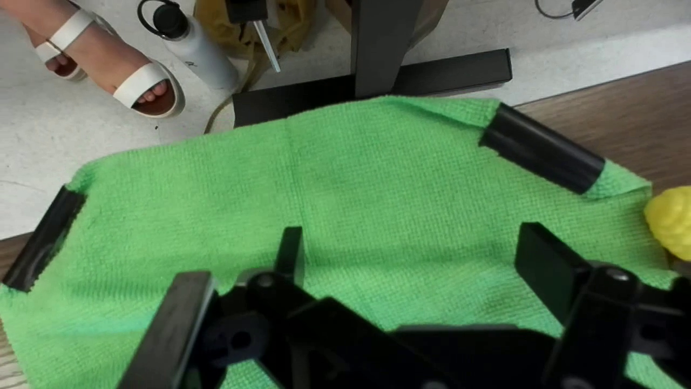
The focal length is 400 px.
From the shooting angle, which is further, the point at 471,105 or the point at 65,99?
the point at 65,99

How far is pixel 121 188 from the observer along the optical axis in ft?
0.568

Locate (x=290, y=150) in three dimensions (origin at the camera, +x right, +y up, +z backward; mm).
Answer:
(-25, 20, -173)

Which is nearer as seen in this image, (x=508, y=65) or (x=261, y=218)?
(x=261, y=218)

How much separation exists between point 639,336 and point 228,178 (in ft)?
0.512

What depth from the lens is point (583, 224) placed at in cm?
16.1

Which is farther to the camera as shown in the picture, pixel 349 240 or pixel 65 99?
pixel 65 99

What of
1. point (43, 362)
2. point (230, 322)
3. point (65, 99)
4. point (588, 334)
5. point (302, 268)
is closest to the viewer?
point (588, 334)

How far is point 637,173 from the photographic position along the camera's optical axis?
0.171 meters

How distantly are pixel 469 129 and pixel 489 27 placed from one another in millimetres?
965

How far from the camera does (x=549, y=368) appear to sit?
0.250 feet

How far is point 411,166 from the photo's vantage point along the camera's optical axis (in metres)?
0.167

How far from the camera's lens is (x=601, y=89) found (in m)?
0.174

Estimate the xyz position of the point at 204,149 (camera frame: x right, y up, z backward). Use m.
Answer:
(-0.063, 0.020, -0.175)

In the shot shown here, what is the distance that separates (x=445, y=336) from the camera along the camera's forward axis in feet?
0.314

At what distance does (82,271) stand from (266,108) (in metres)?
0.789

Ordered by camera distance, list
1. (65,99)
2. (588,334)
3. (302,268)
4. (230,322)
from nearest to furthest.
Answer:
(588,334) < (230,322) < (302,268) < (65,99)

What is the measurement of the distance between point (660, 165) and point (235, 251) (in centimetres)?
18.4

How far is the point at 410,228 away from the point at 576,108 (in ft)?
0.301

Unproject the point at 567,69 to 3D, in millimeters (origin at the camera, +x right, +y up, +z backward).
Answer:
(548, 314, -986)

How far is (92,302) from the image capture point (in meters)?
0.158

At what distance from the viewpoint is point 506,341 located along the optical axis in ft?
0.308

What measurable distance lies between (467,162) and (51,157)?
40.71 inches
